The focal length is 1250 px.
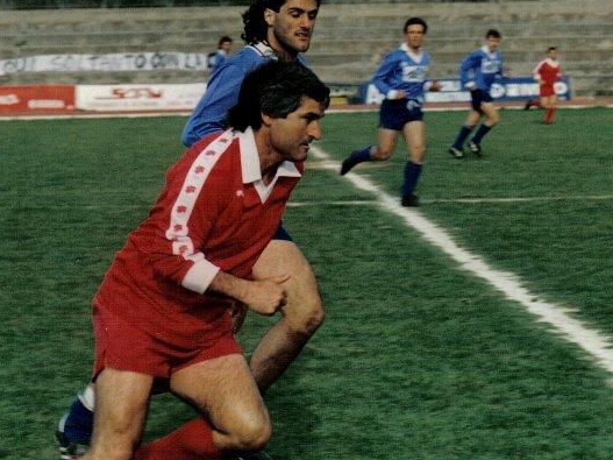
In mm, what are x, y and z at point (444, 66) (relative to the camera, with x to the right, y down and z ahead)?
(4460, -5251, 40266)

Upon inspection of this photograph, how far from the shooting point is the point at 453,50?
41.4 metres

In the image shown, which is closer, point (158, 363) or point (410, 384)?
point (158, 363)

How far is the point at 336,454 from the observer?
519cm

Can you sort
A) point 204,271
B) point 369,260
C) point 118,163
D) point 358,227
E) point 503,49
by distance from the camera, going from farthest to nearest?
point 503,49 > point 118,163 > point 358,227 > point 369,260 > point 204,271

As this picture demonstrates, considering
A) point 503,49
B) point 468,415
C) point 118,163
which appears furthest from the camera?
point 503,49

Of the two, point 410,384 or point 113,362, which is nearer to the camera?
point 113,362

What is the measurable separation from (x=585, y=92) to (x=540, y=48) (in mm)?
2564

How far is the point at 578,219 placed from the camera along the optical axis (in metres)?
11.8

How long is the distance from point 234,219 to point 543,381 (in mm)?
2531

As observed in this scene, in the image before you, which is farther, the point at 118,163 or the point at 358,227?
the point at 118,163

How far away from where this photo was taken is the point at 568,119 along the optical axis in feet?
91.8

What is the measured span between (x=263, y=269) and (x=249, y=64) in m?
0.92

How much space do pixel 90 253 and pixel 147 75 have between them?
31359 millimetres

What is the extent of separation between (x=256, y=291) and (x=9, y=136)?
21.8 metres

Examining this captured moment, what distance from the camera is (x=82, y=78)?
1640 inches

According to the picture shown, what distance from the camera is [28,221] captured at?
1270 cm

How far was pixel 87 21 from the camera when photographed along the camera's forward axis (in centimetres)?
4402

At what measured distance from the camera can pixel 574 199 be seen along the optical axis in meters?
13.2

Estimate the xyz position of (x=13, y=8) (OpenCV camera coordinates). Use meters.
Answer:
(-10.01, -7.56, 43.96)

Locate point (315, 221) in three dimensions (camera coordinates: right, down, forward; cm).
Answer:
(9, -8, 1216)

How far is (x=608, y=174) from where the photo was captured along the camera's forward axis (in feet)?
51.6

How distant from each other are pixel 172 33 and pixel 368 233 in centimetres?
3293
